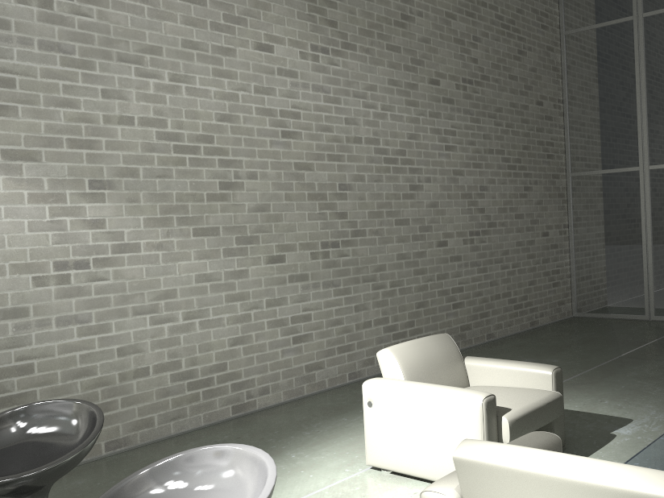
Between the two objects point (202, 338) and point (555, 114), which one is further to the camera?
point (555, 114)

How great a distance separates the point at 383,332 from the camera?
22.9 feet

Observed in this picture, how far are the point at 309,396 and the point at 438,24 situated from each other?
14.0ft

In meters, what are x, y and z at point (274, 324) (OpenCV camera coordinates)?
(-0.48, 0.62, 5.93)

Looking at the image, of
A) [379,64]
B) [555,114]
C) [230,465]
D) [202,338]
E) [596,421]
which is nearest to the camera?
[230,465]

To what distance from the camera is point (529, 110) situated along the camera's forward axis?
922 centimetres

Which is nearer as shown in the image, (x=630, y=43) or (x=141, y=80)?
(x=141, y=80)

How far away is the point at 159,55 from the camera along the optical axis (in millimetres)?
5179

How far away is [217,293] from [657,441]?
10.6ft

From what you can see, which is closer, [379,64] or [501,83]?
[379,64]

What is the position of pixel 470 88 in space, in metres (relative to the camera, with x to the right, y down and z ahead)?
(1.60, -1.86, 8.20)

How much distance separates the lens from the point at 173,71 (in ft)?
17.3

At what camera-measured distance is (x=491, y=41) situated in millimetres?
8553

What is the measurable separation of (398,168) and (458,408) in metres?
3.82

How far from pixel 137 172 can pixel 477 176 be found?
14.6 feet

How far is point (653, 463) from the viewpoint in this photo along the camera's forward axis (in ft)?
10.9

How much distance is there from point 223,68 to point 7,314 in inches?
96.2

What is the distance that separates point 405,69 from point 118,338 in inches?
160

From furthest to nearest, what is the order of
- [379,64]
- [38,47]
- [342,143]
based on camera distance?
1. [379,64]
2. [342,143]
3. [38,47]

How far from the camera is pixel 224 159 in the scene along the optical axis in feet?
18.3

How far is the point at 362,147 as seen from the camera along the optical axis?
22.3 feet

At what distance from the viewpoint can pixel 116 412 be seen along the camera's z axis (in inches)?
192

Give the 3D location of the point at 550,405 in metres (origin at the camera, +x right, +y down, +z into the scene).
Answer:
(1.25, 0.90, 4.05)
